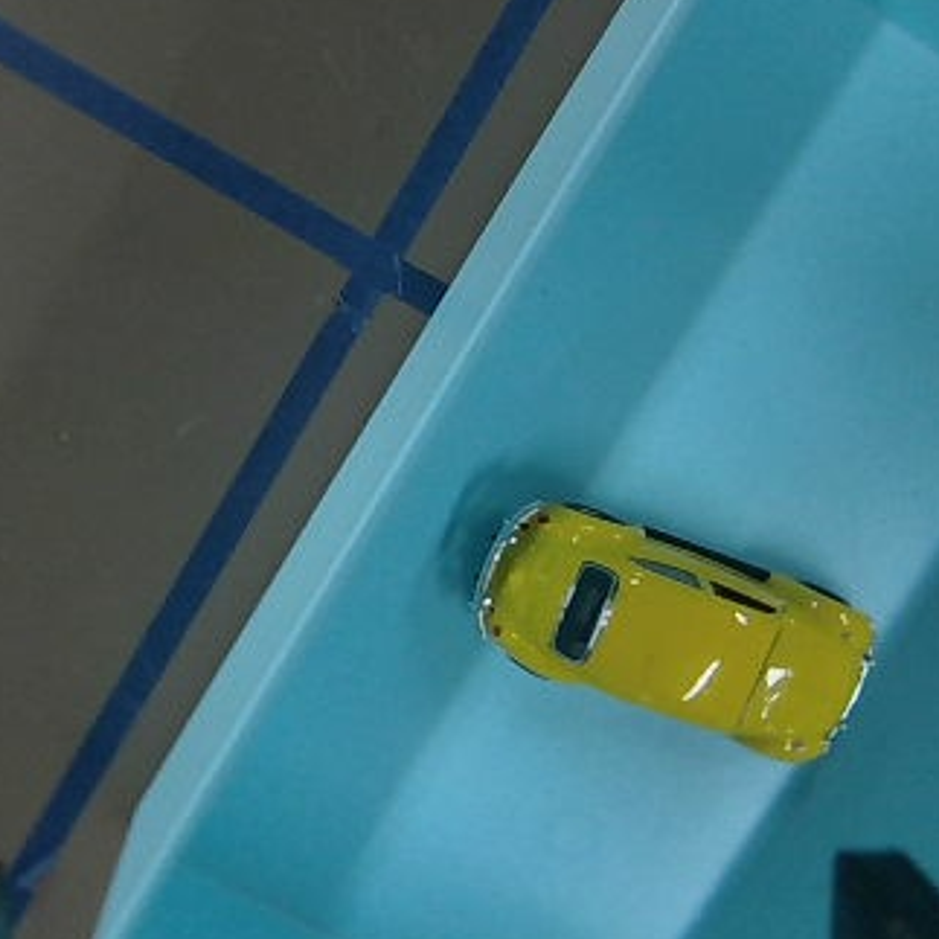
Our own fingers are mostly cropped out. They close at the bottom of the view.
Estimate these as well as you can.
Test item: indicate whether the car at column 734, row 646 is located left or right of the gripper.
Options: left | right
right
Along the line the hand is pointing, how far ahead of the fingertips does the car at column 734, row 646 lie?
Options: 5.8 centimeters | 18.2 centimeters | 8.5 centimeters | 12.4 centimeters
18.2 centimeters
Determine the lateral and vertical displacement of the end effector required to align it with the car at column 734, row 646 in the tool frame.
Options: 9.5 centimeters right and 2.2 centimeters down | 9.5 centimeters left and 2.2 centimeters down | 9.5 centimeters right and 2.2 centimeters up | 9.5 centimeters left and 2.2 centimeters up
9.5 centimeters right and 2.2 centimeters down
